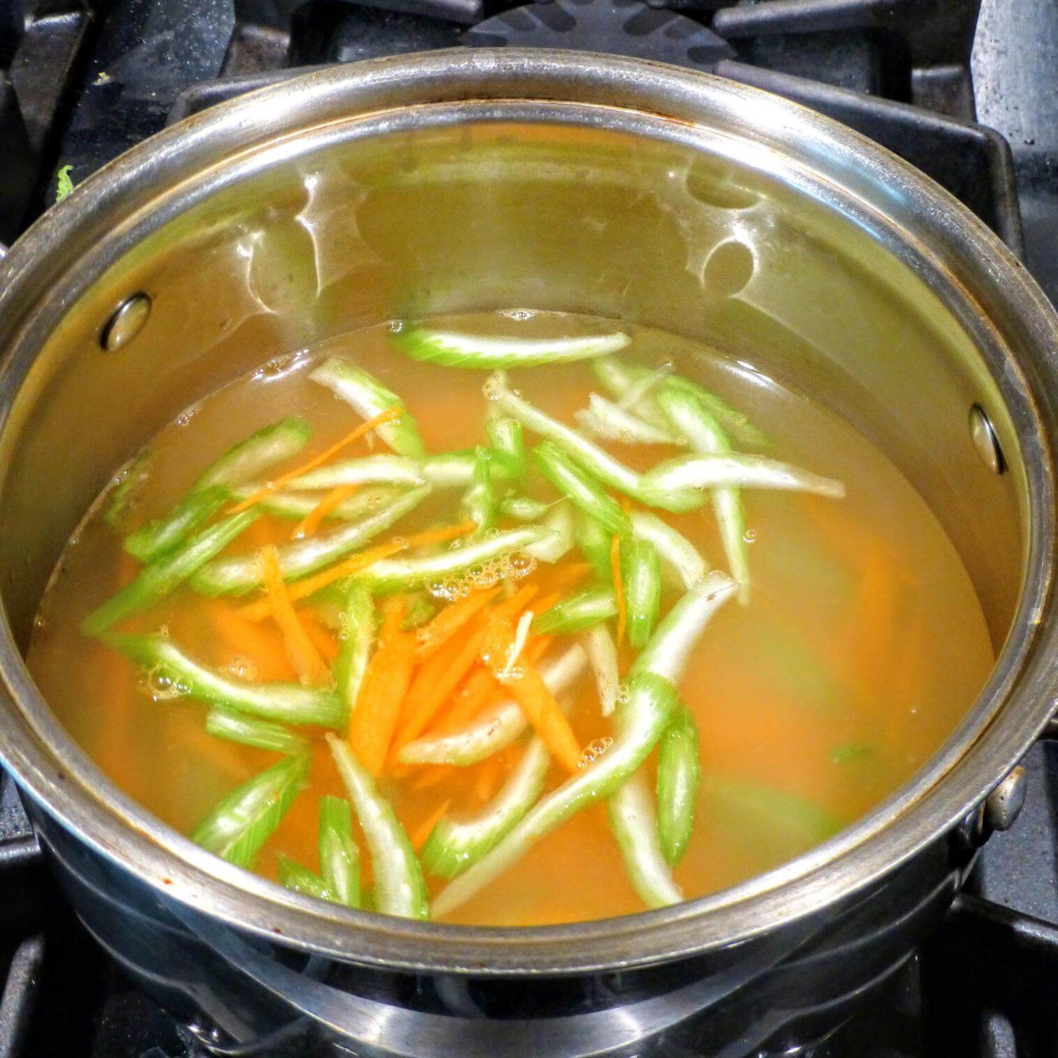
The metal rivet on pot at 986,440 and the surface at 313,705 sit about 0.15 metres from each other.
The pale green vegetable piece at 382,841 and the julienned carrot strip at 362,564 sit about 0.07 metres from each other.
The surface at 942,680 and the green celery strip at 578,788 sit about 0.09 metres from each other.
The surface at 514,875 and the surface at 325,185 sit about 0.16 metres from each other.
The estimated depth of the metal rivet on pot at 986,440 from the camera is 0.39 metres.
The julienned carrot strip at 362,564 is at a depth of 0.41 metres.
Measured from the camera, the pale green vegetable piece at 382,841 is 0.37 metres away.
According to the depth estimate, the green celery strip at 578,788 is 0.38 metres from the camera.
